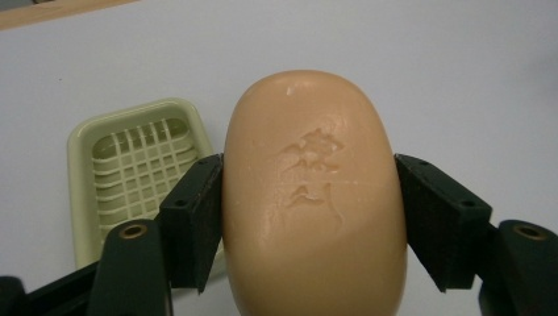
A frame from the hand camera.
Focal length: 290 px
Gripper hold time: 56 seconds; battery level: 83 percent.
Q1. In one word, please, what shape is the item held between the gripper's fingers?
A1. Oval

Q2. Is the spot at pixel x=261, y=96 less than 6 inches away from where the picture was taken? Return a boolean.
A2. true

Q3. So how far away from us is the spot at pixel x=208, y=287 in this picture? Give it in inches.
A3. 6.8 inches

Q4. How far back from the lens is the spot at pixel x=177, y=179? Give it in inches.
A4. 7.6 inches

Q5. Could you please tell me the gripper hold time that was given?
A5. The gripper hold time is 56 seconds.

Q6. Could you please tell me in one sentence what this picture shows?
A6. A black gripper is holding a smooth, tan, soap-like object above a white surface, with a pale green slatted dish nearby.

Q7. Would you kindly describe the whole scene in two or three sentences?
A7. Two black gripper fingers hold a smooth, tan object with rounded ends and an embossed mark on its face. Behind it, to the left, a pale green dish with a grid-like bottom sits on a plain white surface. A strip of light brown is visible along the top left edge.

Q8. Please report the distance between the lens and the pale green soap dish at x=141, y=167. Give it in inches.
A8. 7.7 inches

